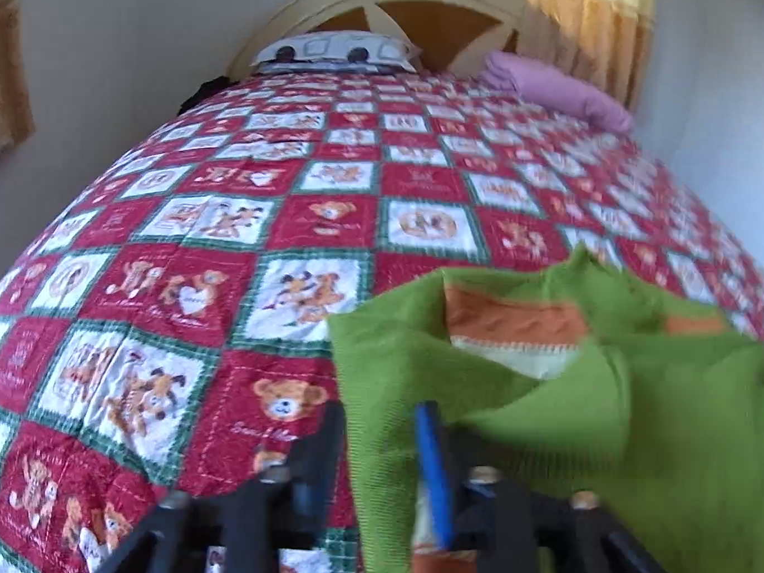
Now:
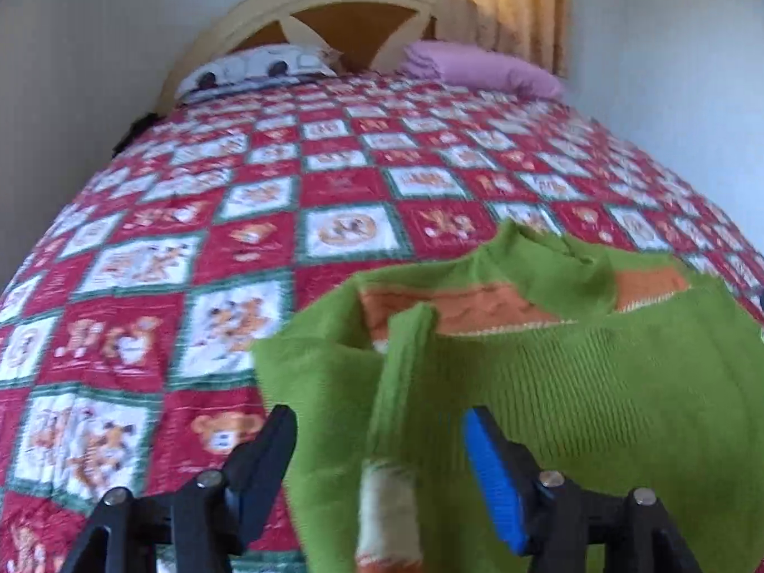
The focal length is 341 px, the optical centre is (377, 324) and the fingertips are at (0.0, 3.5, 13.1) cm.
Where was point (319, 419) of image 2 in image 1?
[393, 402]
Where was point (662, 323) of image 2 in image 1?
[697, 371]
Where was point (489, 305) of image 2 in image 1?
[556, 322]
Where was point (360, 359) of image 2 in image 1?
[440, 351]
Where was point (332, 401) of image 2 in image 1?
[409, 386]
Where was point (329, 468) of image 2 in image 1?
[398, 451]
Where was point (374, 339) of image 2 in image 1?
[452, 334]
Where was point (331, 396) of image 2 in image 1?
[408, 381]
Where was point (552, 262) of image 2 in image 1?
[614, 294]
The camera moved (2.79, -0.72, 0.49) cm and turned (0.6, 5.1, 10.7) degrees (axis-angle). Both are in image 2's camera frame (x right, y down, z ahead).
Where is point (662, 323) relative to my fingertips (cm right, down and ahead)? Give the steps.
Match in image 1: (697, 371)
Lens distortion: too large to triangulate
Depth ≈ 19.9 cm
Right of the camera ≈ 22.5 cm
Down from the camera ≈ -0.1 cm
Offset = (right, down, depth) − fingertips = (22.5, -0.1, 19.9) − (0.0, 3.5, 13.1) = (22.5, -3.6, 6.8) cm
Would closing now pinch that exact spot? no
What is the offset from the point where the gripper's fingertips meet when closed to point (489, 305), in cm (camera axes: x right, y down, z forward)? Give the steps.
Match in image 1: (556, 322)
Lens distortion: too large to triangulate
Depth ≈ 22.4 cm
Right of the camera ≈ 7.7 cm
Down from the camera ≈ -1.3 cm
Offset = (right, down, depth) − fingertips = (7.7, -1.3, 22.4) − (0.0, 3.5, 13.1) = (7.7, -4.8, 9.3) cm
Would closing now pinch that exact spot? no
